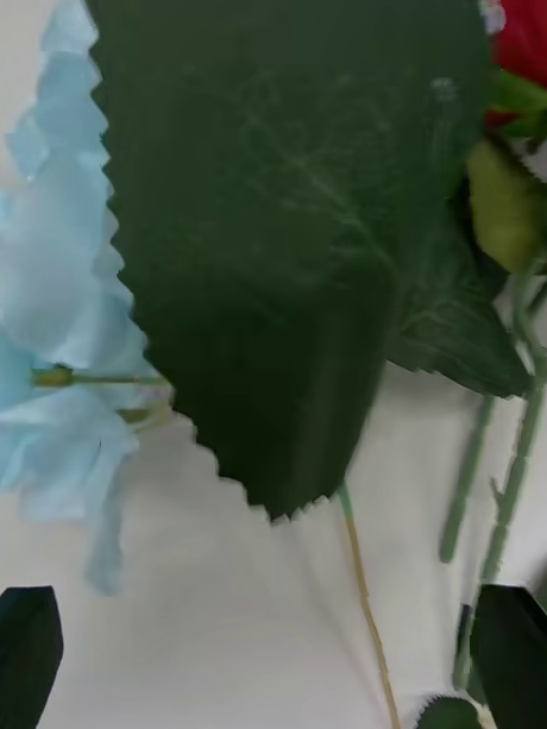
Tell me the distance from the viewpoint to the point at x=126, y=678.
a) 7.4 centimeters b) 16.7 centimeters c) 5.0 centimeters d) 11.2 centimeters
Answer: b
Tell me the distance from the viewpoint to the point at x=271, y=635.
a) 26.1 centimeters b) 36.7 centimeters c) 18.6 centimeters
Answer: c
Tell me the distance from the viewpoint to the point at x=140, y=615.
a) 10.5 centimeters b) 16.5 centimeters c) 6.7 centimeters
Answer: b
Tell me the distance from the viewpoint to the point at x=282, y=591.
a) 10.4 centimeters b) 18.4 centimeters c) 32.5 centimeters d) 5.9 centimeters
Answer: b
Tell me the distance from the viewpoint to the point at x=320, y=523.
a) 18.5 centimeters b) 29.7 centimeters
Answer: a
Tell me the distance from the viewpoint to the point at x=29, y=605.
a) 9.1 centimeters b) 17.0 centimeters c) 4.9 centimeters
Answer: a
